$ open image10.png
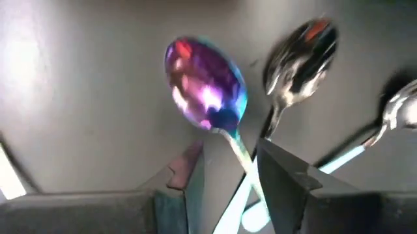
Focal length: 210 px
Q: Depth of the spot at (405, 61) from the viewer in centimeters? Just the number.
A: 13.4
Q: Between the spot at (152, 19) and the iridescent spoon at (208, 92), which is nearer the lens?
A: iridescent spoon at (208, 92)
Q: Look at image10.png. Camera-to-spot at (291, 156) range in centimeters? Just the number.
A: 8.3
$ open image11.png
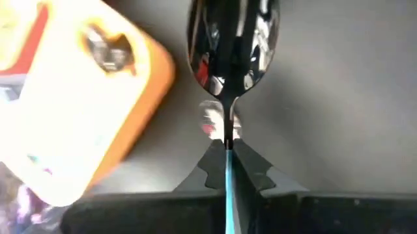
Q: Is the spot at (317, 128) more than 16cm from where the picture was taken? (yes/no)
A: Yes.
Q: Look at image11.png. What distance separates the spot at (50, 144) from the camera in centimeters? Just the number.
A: 27.1
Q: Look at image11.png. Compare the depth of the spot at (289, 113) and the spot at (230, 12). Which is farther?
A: spot at (289, 113)
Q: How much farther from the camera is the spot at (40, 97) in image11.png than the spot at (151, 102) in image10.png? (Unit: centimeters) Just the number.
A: 11.9
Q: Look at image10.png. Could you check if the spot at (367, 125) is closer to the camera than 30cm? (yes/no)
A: Yes.
